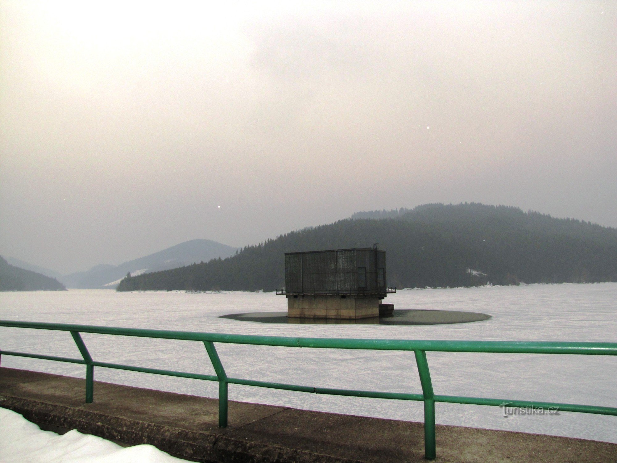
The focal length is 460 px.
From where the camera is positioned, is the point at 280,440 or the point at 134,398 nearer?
the point at 280,440

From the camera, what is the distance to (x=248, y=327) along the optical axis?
36.6 metres

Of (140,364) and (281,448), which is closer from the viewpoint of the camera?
(281,448)

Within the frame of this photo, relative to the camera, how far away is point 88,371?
6441 millimetres

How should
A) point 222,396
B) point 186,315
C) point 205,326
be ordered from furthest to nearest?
point 186,315, point 205,326, point 222,396

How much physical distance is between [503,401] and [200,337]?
10.2 ft

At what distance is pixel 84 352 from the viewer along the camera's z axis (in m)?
6.63

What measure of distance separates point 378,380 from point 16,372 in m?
10.4

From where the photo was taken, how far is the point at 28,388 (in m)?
7.44

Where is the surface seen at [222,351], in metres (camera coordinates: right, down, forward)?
(-4.21, 5.91, 22.38)

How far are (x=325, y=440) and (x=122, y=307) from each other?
80.9 meters

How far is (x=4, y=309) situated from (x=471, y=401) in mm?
90409

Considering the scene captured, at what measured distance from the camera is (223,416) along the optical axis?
17.0ft

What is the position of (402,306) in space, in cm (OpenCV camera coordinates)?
(1424, 1139, 6875)

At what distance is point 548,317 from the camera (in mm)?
42312

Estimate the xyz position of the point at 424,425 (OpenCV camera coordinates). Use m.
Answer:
(1.16, 1.94, 4.55)

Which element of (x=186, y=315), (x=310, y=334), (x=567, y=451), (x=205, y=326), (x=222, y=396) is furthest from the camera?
(x=186, y=315)

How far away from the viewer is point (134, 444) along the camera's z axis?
17.7ft

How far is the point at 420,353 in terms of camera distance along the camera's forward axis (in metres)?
4.00

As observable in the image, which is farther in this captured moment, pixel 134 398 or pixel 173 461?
pixel 134 398

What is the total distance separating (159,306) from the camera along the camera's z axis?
77.1 metres

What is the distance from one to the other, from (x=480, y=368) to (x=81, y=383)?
14.6 meters

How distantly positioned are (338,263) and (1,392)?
1649 inches
